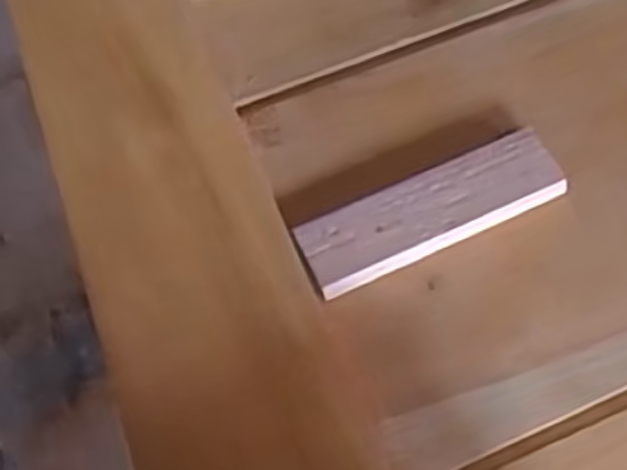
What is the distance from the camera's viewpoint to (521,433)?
0.440m

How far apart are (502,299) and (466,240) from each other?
4.1 centimetres

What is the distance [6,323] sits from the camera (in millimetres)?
1567

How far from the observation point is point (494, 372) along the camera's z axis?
1.495 ft

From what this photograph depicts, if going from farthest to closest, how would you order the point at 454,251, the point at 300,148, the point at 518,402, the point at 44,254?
1. the point at 44,254
2. the point at 300,148
3. the point at 454,251
4. the point at 518,402

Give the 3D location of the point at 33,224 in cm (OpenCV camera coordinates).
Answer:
(-51.3, -2.0, 170.0)

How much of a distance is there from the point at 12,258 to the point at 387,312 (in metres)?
1.343

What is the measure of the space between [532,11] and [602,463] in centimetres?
30.8

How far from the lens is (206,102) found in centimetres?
56.1

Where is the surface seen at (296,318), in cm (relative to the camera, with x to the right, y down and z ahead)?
(-0.9, 4.6, 48.5)

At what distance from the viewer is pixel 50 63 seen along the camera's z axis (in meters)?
0.614

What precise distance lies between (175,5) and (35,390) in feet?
3.521

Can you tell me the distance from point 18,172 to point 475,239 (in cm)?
136.2

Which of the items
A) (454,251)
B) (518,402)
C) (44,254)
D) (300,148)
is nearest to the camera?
(518,402)

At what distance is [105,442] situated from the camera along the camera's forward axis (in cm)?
153.0

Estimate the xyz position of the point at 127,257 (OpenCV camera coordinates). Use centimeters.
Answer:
(-10.4, 1.2, 51.3)

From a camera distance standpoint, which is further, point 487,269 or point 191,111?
point 191,111

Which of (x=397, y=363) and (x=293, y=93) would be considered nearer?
(x=397, y=363)

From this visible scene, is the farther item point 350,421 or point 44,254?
point 44,254

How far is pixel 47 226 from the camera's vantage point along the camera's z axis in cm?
169.3

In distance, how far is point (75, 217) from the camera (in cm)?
53.5

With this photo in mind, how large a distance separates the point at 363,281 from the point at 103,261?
5.80 inches

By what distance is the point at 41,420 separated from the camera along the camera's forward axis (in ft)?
5.014
